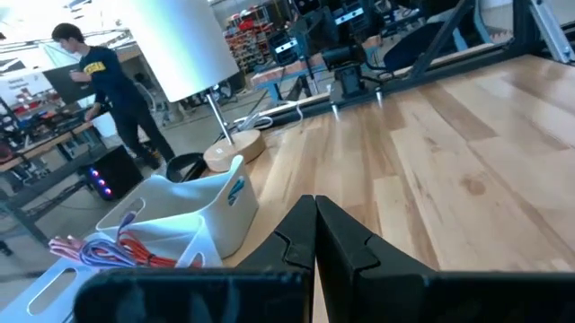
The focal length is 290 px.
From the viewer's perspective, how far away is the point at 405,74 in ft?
2.32

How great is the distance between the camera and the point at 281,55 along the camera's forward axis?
0.55 m

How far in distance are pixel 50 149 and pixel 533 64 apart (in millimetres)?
4111

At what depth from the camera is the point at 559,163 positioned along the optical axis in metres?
0.31

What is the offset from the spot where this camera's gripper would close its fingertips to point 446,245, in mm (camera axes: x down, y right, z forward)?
(58, 139, 165)

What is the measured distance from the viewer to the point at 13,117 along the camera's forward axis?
3.51m

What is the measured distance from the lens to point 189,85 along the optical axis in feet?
1.78

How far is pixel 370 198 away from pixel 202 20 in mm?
433

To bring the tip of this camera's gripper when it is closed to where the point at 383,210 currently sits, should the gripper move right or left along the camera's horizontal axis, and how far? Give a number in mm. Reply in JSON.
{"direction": "right", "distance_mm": 102}

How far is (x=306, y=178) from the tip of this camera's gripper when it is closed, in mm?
369

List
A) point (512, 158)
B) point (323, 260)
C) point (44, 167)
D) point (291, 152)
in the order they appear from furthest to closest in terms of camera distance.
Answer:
point (44, 167) > point (291, 152) > point (512, 158) > point (323, 260)

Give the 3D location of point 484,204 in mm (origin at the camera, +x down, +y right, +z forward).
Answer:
(42, 204, 302)

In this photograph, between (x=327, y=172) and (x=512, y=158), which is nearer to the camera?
(x=512, y=158)

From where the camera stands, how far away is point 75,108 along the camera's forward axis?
390.9cm

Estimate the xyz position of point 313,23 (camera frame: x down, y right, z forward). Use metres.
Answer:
(-0.235, 0.039, 0.484)

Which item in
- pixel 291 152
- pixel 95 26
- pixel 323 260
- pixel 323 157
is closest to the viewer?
pixel 323 260

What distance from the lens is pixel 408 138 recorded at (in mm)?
476

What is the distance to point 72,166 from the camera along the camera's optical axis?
3.23 meters

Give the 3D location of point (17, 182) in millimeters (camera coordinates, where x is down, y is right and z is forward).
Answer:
(190, -2792, 2955)

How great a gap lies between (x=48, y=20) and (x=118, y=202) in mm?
3036

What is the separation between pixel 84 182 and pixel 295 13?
3.78m

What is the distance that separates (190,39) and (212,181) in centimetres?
26.2

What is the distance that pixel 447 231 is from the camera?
288mm

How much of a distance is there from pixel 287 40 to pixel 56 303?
513mm

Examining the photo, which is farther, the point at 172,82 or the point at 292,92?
the point at 292,92

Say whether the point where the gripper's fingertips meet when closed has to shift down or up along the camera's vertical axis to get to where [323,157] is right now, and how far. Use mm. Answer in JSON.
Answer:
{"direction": "up", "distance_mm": 31}

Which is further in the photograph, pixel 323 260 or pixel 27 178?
pixel 27 178
